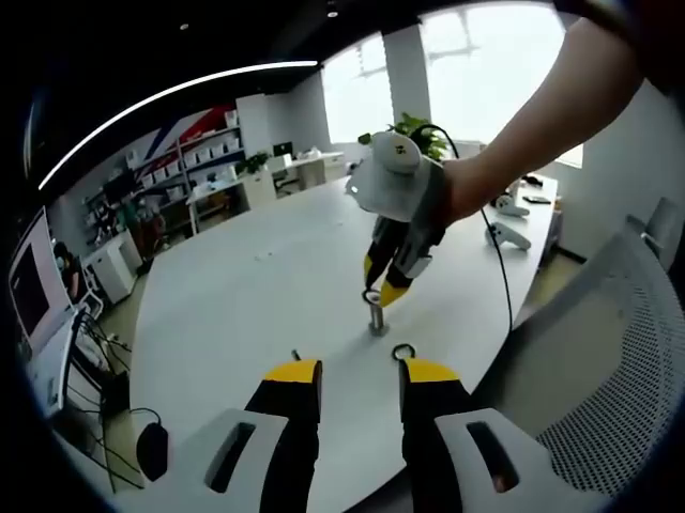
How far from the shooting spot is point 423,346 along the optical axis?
1.018 ft

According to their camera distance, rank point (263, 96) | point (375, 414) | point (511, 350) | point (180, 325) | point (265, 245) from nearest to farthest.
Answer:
1. point (375, 414)
2. point (511, 350)
3. point (180, 325)
4. point (265, 245)
5. point (263, 96)

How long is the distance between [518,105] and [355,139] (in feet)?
8.85

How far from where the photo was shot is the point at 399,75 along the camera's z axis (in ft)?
7.06

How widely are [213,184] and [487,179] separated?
334.3cm

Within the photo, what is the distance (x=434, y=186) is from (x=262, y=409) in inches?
8.05

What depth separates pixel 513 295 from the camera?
0.36 metres

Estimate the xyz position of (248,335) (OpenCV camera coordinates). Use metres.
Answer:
(-0.199, 0.137, 0.366)

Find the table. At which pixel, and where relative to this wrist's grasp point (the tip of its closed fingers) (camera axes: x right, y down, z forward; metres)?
[237, 311], offset (-0.251, 0.058, 0.298)

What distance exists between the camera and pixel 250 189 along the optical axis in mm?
2594

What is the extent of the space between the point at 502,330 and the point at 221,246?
0.88 meters

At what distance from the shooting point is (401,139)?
0.16 meters

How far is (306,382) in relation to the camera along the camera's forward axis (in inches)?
3.23

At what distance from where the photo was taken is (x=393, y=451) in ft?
0.61

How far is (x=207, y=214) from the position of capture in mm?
4083

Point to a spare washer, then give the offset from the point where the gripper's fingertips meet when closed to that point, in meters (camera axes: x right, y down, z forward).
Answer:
(401, 353), offset (0.068, 0.085, 0.183)

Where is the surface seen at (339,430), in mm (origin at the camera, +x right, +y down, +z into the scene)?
(-21, 205, 217)

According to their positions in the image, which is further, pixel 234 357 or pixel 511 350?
pixel 234 357

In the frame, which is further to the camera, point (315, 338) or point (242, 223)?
point (242, 223)
